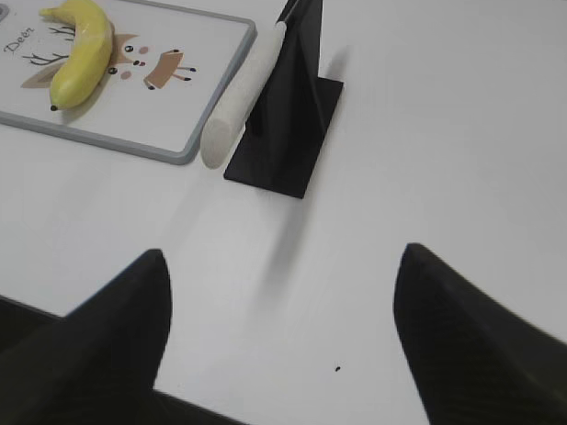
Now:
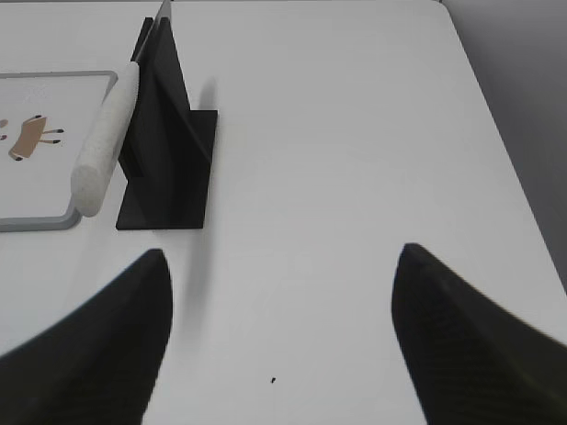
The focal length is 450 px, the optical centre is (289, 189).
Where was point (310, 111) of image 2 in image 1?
[440, 104]
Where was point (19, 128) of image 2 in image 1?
[157, 59]
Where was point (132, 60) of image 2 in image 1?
[281, 19]
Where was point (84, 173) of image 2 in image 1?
[216, 127]
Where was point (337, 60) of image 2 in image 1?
[484, 54]
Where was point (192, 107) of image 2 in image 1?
[320, 74]
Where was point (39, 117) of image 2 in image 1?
[176, 51]
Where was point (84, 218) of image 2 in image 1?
[198, 159]
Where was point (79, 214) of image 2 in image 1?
[195, 155]
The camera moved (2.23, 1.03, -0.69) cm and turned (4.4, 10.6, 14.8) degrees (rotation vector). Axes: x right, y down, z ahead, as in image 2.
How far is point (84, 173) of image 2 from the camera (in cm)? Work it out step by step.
In image 1: (216, 127)
Lens distortion: small
Corrected for the turn = (216, 127) rotated by (-4.4, -10.6, -14.8) degrees = (119, 192)
Disparity in x = 119 − 84 = 35 px
Pixels from centre = 119 − 289 = -170 px
Depth = (focal length × move right − pixels from centre × move ahead) / disparity = (450 × 2.23 − (-170) × (-0.69)) / 35 = (1003.5 − 117.3) / 35 = 886.2 / 35 = 25.3 cm
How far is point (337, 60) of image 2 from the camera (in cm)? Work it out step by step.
In image 1: (484, 54)
Lens distortion: small
Corrected for the turn = (484, 54) rotated by (-4.4, -10.6, -14.8) degrees = (356, 65)
Disparity in x = 356 − 337 = 19 px
Pixels from centre = 356 − 289 = 67 px
Depth = (focal length × move right − pixels from centre × move ahead) / disparity = (450 × 2.23 − 67 × (-0.69)) / 19 = (1003.5 − (-46.23)) / 19 = 1049.73 / 19 = 55.2 cm
